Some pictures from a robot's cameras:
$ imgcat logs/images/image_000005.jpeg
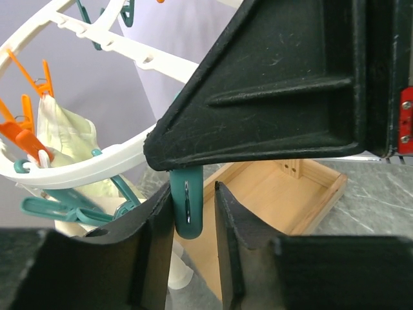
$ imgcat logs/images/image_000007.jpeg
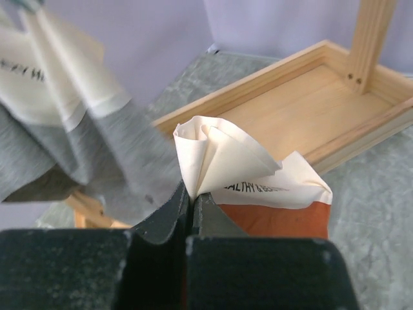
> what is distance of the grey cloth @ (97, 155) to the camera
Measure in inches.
8.7
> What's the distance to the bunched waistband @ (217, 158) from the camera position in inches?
4.9
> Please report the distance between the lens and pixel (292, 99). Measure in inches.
19.1
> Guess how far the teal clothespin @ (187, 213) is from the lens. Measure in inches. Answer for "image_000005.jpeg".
4.9
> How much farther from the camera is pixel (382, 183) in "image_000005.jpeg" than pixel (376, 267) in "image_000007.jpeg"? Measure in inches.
10.2
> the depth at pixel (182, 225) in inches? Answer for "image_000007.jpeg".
3.3
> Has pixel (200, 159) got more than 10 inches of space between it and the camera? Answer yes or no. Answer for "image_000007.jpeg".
no
